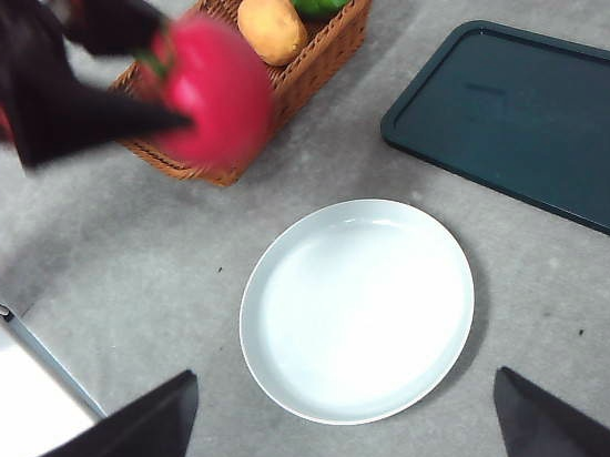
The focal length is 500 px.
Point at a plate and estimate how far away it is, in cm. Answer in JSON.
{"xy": [357, 311], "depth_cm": 39.3}
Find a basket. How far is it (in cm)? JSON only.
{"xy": [305, 56], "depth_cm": 46.6}
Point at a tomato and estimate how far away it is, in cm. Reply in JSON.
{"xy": [211, 90], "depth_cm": 25.3}
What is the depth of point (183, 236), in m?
0.488
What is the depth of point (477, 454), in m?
0.326
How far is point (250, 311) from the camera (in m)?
0.410
